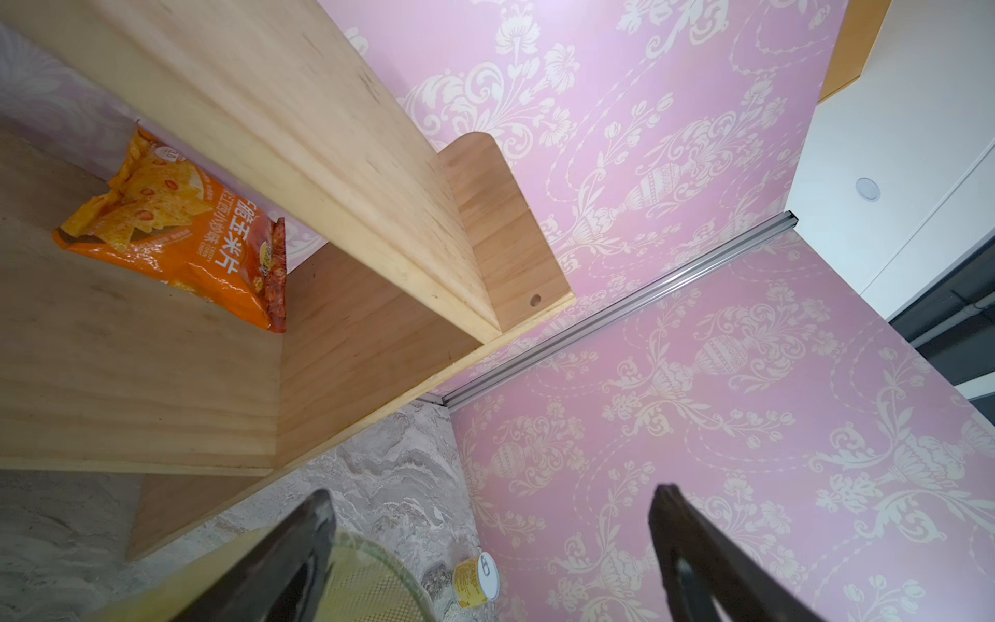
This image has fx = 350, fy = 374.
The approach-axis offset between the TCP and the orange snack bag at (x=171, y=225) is 19cm.
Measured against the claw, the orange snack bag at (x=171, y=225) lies left.
